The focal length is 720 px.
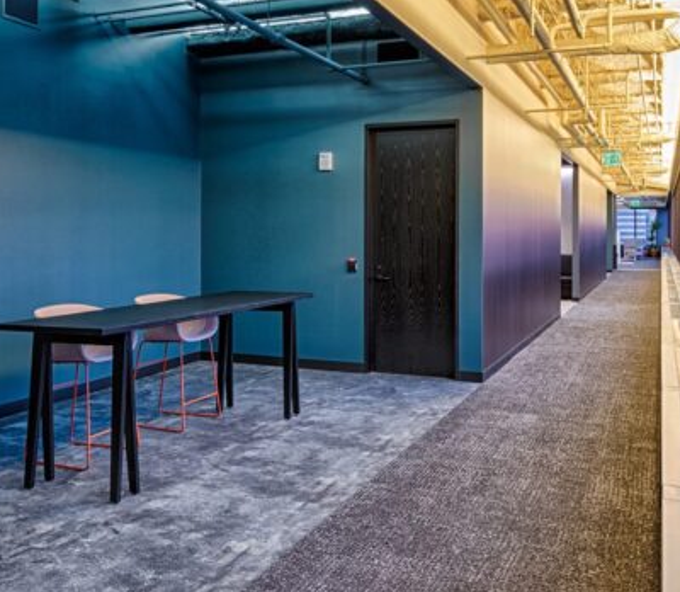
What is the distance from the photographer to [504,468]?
3.92 metres

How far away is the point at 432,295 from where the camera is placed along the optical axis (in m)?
6.61

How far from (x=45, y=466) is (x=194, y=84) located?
4536 mm

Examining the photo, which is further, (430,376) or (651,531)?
(430,376)

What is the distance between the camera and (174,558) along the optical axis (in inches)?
113

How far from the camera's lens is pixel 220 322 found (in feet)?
17.8

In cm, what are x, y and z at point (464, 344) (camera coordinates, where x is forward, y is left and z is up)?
(646, -112, -43)

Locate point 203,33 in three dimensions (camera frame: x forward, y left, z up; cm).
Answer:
(684, 132, 254)

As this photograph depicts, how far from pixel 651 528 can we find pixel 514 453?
1.16 meters

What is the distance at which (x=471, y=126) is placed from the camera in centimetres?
634

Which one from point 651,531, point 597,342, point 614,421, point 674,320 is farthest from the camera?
point 597,342

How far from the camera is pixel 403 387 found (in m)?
6.20

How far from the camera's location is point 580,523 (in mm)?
3159

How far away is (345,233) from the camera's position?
6.80 metres

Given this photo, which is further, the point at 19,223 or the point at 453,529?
the point at 19,223

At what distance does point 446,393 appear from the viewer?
5.92 m

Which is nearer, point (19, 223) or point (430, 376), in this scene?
point (19, 223)

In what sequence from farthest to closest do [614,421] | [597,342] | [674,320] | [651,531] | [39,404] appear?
1. [597,342]
2. [674,320]
3. [614,421]
4. [39,404]
5. [651,531]

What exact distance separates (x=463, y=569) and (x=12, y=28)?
4.67 metres

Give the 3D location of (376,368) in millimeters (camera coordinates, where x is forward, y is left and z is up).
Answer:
(6858, -347, -681)

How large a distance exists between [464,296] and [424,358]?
702mm

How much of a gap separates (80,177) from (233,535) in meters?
3.66

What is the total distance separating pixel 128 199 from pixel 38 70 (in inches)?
53.8
